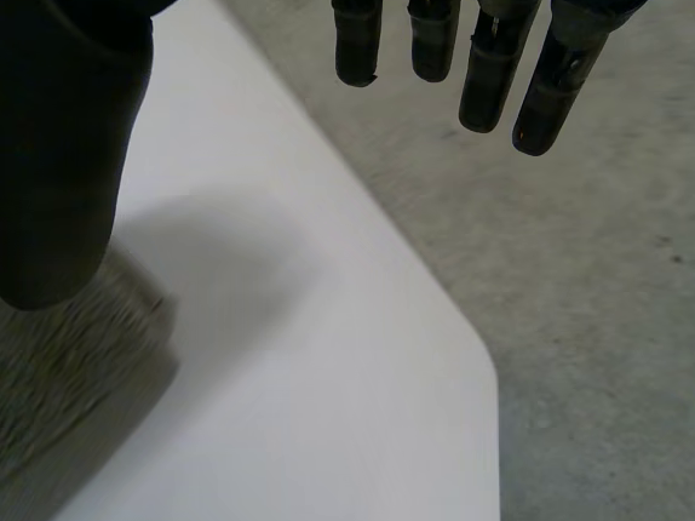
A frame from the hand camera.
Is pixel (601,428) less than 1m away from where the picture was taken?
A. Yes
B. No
A
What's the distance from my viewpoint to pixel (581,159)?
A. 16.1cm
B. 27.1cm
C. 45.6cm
C
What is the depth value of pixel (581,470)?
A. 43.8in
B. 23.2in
B
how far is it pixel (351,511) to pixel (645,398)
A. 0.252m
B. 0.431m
B
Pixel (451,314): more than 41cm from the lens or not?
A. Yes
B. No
A
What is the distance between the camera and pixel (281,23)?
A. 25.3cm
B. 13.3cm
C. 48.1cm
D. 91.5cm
C
